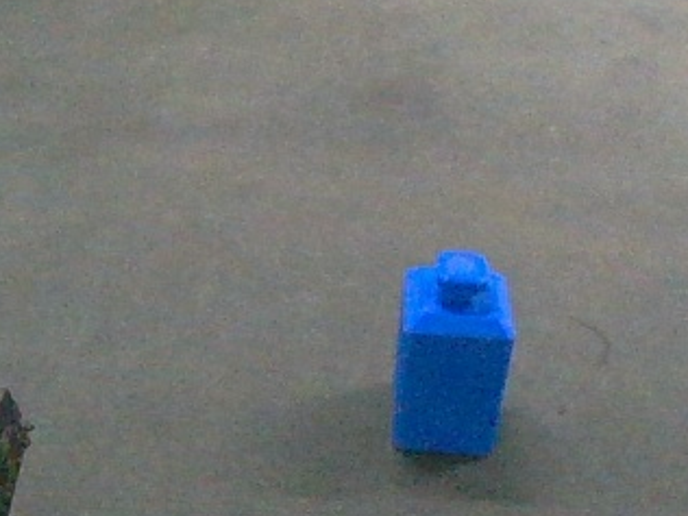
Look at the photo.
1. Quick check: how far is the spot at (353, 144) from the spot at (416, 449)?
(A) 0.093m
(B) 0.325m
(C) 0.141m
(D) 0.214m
(B)
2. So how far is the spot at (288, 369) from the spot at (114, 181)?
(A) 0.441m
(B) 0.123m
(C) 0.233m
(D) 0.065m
(C)
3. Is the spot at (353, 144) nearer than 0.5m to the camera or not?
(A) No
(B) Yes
(A)
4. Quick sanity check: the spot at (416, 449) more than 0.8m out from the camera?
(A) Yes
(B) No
(B)
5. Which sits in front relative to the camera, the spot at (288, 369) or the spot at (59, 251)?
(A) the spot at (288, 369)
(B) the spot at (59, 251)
(A)
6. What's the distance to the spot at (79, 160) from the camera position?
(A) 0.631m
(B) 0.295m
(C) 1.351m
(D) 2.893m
(A)
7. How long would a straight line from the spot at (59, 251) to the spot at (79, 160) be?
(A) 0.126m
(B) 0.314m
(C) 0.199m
(A)
